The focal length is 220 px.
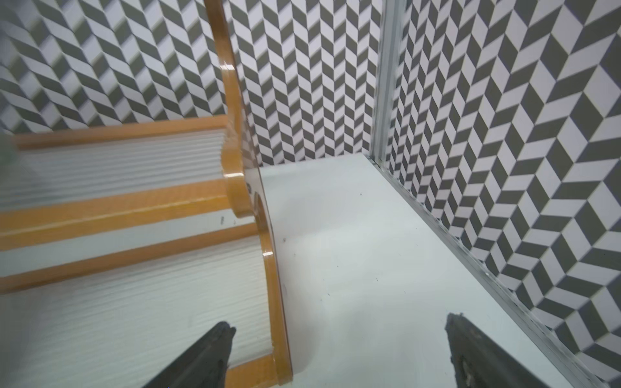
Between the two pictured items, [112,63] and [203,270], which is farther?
[112,63]

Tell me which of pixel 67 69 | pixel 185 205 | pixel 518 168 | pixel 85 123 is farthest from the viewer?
pixel 85 123

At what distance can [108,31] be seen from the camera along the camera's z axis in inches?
13.27

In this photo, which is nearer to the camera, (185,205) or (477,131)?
(185,205)

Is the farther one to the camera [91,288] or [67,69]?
[67,69]

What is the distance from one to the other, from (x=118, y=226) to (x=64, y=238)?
0.059ft

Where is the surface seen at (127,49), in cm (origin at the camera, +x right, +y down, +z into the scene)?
(-31.6, -23.1, 35.3)

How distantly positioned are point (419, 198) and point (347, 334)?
0.343 metres

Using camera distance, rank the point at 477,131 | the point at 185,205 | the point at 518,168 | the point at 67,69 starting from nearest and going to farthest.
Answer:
the point at 185,205 → the point at 518,168 → the point at 477,131 → the point at 67,69

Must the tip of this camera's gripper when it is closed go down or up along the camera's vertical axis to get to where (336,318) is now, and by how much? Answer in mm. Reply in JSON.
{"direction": "down", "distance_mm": 60}

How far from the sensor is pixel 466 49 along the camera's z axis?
299 millimetres

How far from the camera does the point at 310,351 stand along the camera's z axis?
0.195 m

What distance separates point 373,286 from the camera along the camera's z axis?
9.87 inches

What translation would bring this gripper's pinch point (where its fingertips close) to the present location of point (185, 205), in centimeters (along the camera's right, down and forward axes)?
(-7.9, -4.9, 2.2)

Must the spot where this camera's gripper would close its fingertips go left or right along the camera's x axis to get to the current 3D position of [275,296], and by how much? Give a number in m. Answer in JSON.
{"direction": "left", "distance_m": 0.046}

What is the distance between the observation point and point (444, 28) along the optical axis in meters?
0.331

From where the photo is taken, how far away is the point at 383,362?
0.191 metres

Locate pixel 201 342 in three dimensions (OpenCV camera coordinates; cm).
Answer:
(-4.4, 4.8, 7.9)

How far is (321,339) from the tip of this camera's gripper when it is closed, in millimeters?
130

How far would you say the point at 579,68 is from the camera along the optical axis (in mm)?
190

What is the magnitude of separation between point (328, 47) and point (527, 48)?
0.315 metres

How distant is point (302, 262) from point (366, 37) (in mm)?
429

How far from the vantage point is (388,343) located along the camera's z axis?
20.2 cm

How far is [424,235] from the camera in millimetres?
320

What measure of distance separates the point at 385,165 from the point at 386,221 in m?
0.279

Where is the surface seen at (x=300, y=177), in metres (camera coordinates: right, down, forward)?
(-0.041, -0.044, 0.435)

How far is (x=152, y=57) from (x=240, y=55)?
0.143 metres
